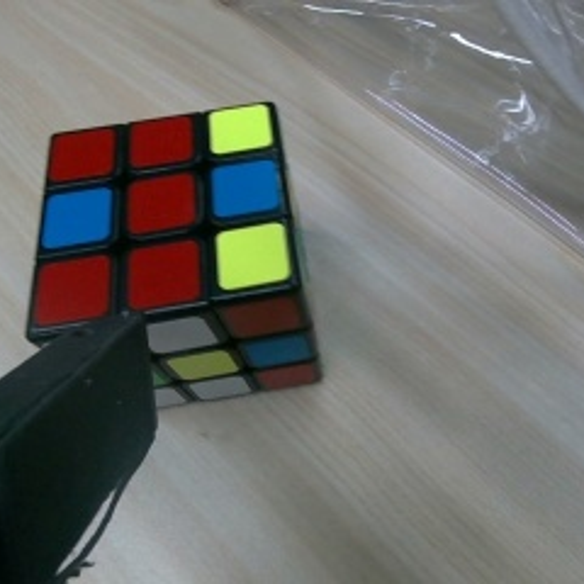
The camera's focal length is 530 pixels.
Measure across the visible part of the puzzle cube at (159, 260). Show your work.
Actual size ≈ 7.4 cm
Opposite edges: (139, 123), (181, 402)
Size in the image = √((181 − 139)² + (402 − 123)²) = 282 px
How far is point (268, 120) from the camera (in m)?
0.128
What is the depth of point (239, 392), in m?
0.151
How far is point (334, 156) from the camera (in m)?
0.198
